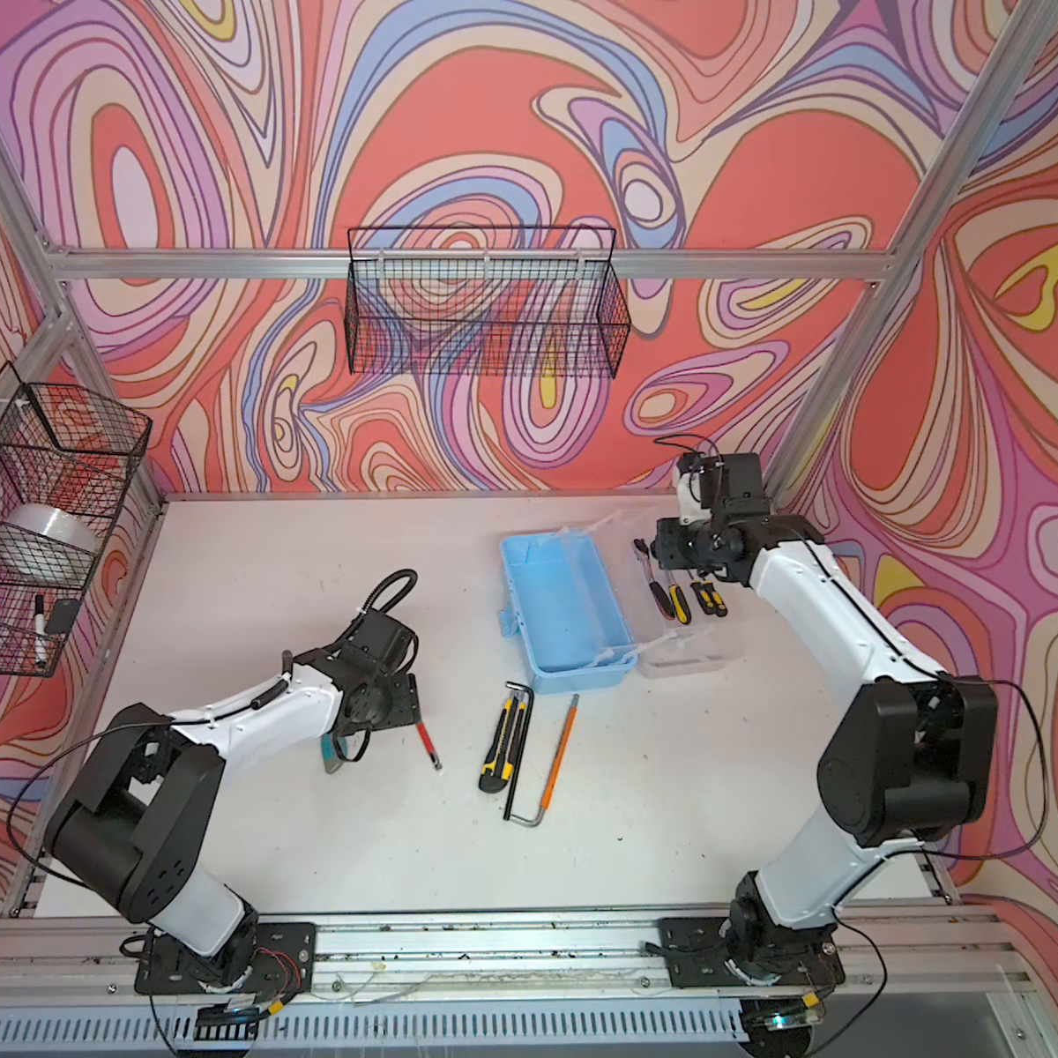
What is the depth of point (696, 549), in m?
0.768
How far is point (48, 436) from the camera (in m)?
0.895
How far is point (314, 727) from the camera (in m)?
0.619
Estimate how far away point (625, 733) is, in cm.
93.3
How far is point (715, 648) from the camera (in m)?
1.022
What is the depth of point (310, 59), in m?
0.768
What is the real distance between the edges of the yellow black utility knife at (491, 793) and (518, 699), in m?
0.139
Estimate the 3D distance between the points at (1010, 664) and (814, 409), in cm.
53.0
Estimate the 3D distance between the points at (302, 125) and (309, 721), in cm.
73.1
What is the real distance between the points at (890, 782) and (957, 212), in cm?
80.2
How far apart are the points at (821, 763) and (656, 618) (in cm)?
39.6
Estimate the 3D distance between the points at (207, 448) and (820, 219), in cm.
103.5
